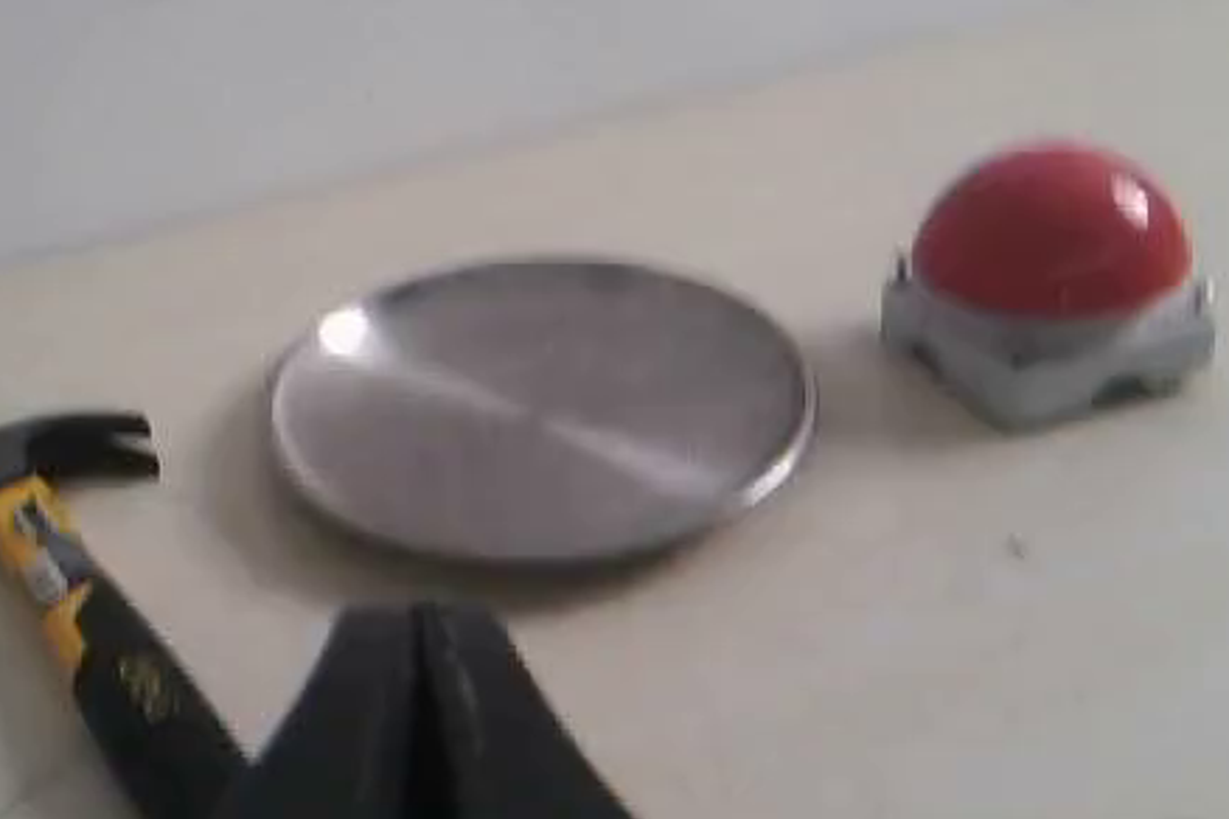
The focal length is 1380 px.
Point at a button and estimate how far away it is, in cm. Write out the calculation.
Pixel: (1056, 267)
Opposite edges: (1004, 152), (1074, 417)
Apparent size = √((1074 - 1004)² + (417 - 152)²) = 274 px
Real size ≈ 9.8 cm
Depth = focal length · real size / apparent size = 1380 · 9.8 / 274 = 49.4 cm
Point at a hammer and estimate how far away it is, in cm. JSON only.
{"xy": [57, 581], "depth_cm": 43.1}
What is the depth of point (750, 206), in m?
0.670
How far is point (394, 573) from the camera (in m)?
0.450
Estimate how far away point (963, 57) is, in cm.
81.8
